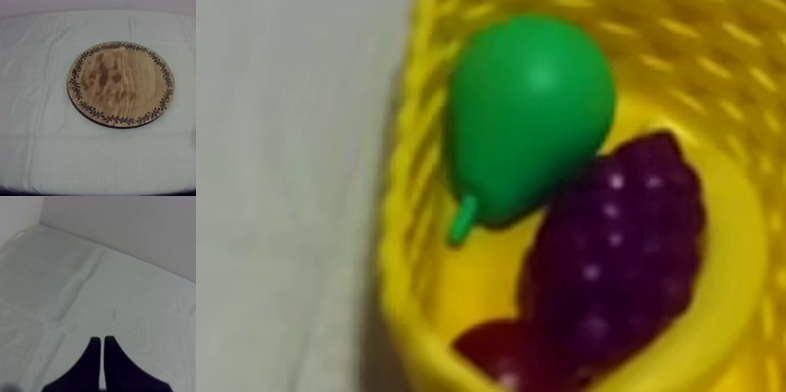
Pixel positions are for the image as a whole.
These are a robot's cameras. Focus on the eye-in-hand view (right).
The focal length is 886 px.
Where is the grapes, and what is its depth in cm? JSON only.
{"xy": [614, 247], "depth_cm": 29.0}
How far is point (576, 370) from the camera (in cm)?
29.3
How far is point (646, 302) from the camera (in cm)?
29.6
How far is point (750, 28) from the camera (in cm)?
34.7
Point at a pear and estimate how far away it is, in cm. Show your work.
Location: (528, 103)
Endpoints: (528, 14), (528, 213)
Span in the image = 213 - 14 = 199 px
Real span ~ 7.5 cm
Depth = focal length * real span / span in the image = 886 * 7.5 / 199 = 33.4 cm
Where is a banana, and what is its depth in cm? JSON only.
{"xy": [714, 321], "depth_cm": 33.3}
